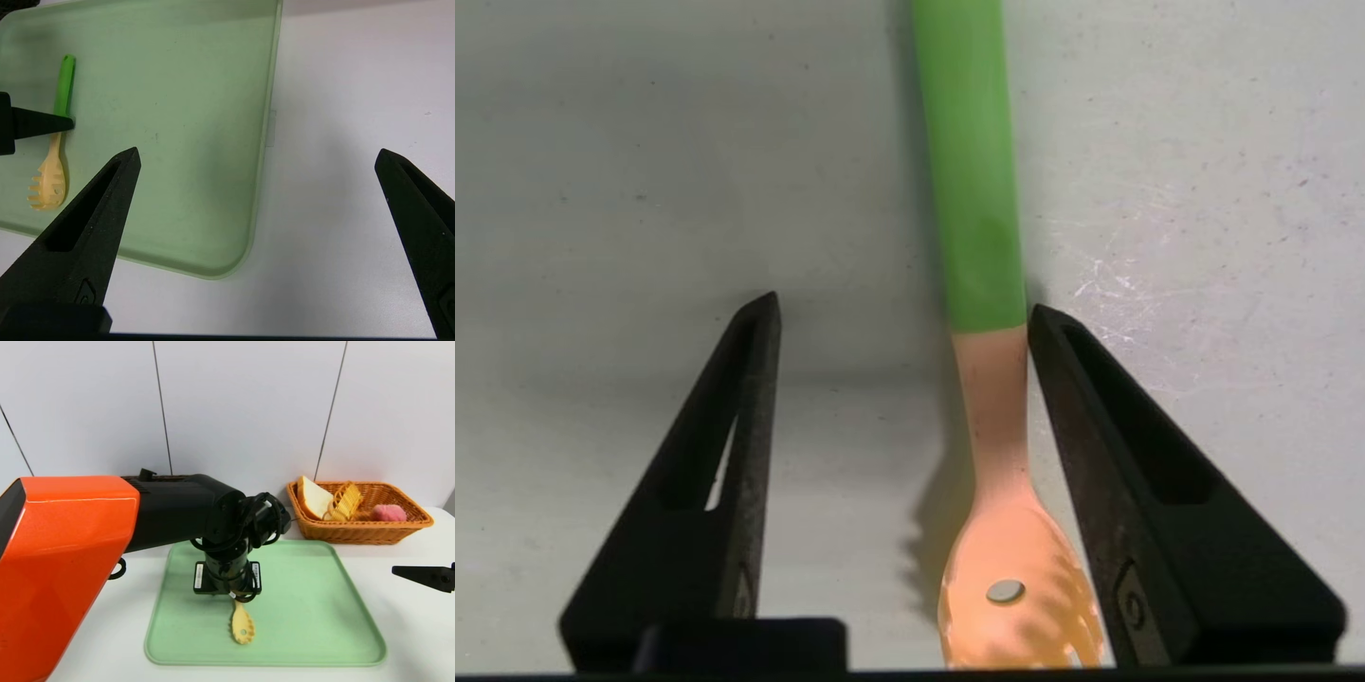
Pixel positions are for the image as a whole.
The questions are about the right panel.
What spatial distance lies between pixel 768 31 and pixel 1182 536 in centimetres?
10.2

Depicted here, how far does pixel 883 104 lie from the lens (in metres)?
0.110

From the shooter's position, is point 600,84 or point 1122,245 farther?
point 1122,245

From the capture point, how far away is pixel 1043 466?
0.144 m

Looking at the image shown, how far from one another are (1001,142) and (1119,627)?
7.9 cm

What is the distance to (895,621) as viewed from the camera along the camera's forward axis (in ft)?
0.517

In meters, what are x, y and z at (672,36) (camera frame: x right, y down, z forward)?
(-0.041, -0.052, 0.102)

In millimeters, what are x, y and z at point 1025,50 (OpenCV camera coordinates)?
(20, -52, 110)

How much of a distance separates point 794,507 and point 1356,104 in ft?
0.459

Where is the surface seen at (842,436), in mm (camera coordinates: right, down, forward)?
(-15, 21, 135)

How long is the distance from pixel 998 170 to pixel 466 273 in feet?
0.337

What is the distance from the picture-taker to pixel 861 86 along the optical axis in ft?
0.357

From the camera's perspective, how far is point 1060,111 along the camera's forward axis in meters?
0.115

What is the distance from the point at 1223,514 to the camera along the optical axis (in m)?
0.087

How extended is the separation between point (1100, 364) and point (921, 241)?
0.134 ft

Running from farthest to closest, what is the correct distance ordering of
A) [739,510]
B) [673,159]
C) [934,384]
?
[934,384] > [673,159] > [739,510]

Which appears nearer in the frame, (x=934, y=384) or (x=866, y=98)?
(x=866, y=98)

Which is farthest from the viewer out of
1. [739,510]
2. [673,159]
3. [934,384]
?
[934,384]

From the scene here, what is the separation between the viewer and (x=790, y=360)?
0.127 m

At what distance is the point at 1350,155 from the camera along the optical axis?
0.125m

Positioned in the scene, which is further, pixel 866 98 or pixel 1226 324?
pixel 1226 324

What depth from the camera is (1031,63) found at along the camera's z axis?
11.1cm

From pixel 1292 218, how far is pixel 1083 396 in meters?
0.062
